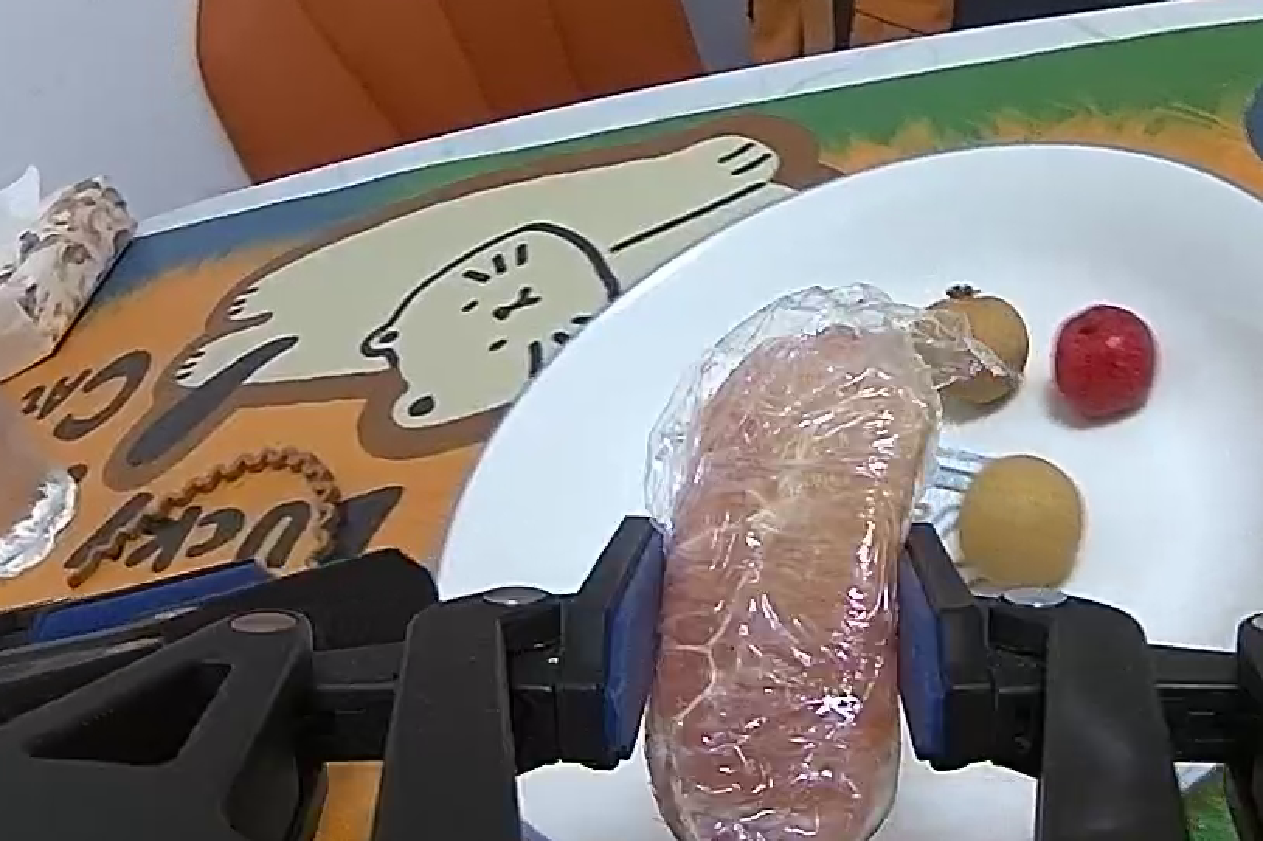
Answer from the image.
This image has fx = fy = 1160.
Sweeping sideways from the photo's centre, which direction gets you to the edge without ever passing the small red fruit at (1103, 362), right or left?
Left.
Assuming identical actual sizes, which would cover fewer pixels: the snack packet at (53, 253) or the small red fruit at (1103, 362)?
The snack packet.
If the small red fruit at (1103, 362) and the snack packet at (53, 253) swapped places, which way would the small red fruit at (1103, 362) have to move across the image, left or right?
Left.
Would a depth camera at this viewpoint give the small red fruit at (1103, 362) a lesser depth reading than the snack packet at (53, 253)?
Yes.
